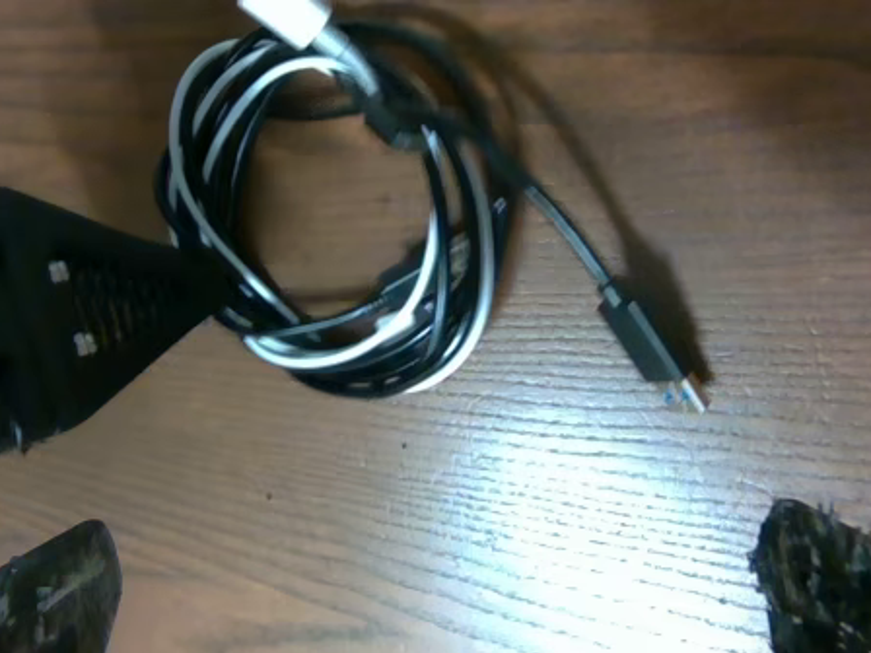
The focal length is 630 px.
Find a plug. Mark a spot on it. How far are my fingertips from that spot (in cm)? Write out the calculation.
Where the fingertips would meet: at (422, 578), depth ≈ 9.5 cm
Plug: at (621, 311), depth ≈ 17.6 cm
Forward = object depth - fingertip depth = 17.6 - 9.5 = 8.1 cm
Right of the fingertips ≈ 5.5 cm
Down from the fingertips ≈ -4.5 cm
Distance = √(forward² + right² + down²) = √(8.1² + 5.5² + (-4.5)²) = 10.8 cm
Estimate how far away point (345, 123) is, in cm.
21.1
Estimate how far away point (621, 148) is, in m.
0.178
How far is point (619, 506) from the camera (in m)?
0.199
